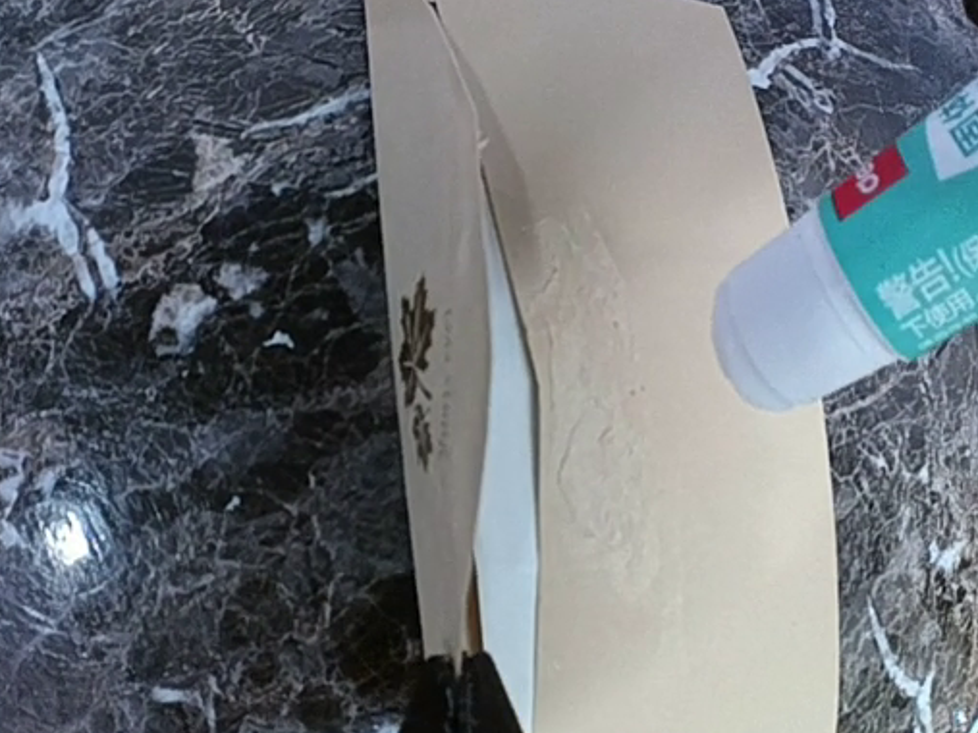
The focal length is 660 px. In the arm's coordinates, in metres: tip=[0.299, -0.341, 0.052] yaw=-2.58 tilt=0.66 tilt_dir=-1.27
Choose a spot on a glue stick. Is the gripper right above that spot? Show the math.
Glue stick: pixel (896, 240)
Where the gripper would land: (423, 625)
Gap right in the image ≈ 0.036 m
Gap up in the image ≈ 0.054 m
Image right, in the arm's axes = (cos(yaw), sin(yaw)) = (cos(-2.58), sin(-2.58)) = (-0.846, -0.533)
Image up, in the arm's axes = (-sin(yaw), cos(yaw)) = (0.533, -0.846)
Move = gap right × image right + gap up × image up = 0.036 × (-0.846, -0.533) + 0.054 × (0.533, -0.846) = (-0.002, -0.065) m
Target = tip + move = (0.299, -0.341) + (-0.002, -0.065) = (0.297, -0.406) m
Distance to move = √((-0.002)² + (-0.065)²) = 0.065 m
Lined up (within 0.02 m)? 0.065 ≥ 0.02, so no
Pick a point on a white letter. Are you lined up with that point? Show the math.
White letter: pixel (510, 442)
Where the gripper would land: (423, 625)
Gap right in the image ≈ 0.017 m
Gap up in the image ≈ 0.039 m
Image right, in the arm's axes = (cos(yaw), sin(yaw)) = (cos(-2.58), sin(-2.58)) = (-0.846, -0.533)
Image up, in the arm's axes = (-sin(yaw), cos(yaw)) = (0.533, -0.846)
Move = gap right × image right + gap up × image up = 0.017 × (-0.846, -0.533) + 0.039 × (0.533, -0.846) = (0.006, -0.042) m
Target = tip + move = (0.299, -0.341) + (0.006, -0.042) = (0.305, -0.383) m
Distance to move = √(0.006² + (-0.042)²) = 0.042 m
Lined up (within 0.02 m)? 0.042 ≥ 0.02, so no
